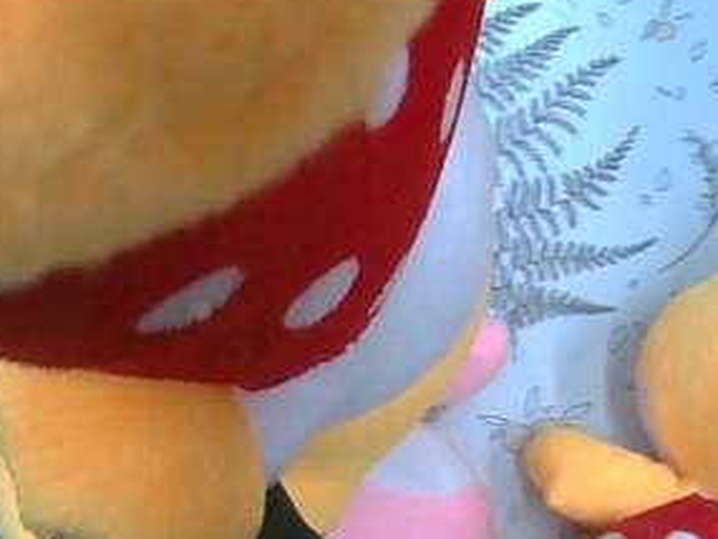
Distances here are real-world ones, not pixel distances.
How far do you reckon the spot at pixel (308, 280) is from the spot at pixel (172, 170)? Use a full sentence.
In the real scene, the spot at pixel (308, 280) and the spot at pixel (172, 170) are separated by 26 millimeters, point to point.
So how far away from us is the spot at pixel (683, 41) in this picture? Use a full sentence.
In this image, the depth of the spot at pixel (683, 41) is roughly 383 millimeters.
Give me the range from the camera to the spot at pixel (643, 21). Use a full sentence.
The spot at pixel (643, 21) appears at a camera distance of 388 millimeters.
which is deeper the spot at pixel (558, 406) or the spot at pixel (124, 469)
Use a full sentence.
Between the spot at pixel (558, 406) and the spot at pixel (124, 469), the one lying at greater depth is the spot at pixel (558, 406).
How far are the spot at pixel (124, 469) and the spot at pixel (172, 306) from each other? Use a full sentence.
The spot at pixel (172, 306) lies at a distance from the spot at pixel (124, 469) of about 23 millimeters.
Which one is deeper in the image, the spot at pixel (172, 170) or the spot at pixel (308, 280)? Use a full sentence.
Given the spot at pixel (308, 280) and the spot at pixel (172, 170), the farther one from the lens is the spot at pixel (308, 280).
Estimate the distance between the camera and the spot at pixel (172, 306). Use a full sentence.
Looking through the camera, the spot at pixel (172, 306) is about 81 millimeters away.
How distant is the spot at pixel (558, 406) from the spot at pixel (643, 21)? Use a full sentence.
As the crow flies, the spot at pixel (643, 21) to the spot at pixel (558, 406) is 148 millimeters.
